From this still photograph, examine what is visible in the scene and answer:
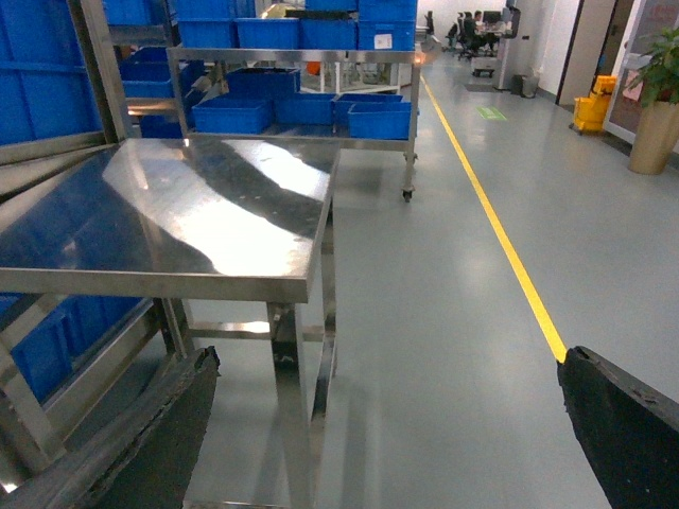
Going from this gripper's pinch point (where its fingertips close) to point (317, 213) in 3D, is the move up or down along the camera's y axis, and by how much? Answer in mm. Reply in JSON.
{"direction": "up", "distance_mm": 103}

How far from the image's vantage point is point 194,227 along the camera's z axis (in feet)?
2.108

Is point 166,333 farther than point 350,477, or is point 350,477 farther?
point 166,333

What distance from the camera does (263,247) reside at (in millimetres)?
586

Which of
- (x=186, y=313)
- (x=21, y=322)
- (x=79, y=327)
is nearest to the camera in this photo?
(x=21, y=322)

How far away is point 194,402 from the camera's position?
8.6 centimetres

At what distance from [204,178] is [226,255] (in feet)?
1.062

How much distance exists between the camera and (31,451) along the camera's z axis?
2.310 feet

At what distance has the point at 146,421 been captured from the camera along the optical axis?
0.239 ft

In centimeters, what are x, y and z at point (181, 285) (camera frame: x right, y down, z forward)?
(-20.5, 2.8, 53.0)

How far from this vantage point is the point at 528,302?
182.1 centimetres

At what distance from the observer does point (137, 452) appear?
0.067 m

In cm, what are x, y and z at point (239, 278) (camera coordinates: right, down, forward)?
(-13.1, 1.8, 52.1)

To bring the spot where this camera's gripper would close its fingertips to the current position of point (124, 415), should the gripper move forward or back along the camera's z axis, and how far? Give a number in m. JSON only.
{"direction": "back", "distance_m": 0.027}

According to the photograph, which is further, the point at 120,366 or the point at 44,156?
the point at 120,366

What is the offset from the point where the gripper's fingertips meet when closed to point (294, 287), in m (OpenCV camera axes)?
(-0.073, 0.007, 0.419)

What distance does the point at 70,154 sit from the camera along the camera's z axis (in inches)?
35.42

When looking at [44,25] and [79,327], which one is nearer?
[44,25]

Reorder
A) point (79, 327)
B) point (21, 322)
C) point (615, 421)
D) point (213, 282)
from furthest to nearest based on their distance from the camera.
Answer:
point (79, 327) > point (21, 322) > point (213, 282) > point (615, 421)

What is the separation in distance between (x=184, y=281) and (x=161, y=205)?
0.251 meters

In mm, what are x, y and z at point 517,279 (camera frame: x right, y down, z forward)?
(792, 75, 1981)

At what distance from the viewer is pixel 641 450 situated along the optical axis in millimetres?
77

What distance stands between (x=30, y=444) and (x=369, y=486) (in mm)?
765

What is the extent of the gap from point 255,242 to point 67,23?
0.776 metres

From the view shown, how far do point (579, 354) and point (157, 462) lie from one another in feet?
0.296

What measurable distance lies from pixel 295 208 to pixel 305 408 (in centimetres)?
32.1

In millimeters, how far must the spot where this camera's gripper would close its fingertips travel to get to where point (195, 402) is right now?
43
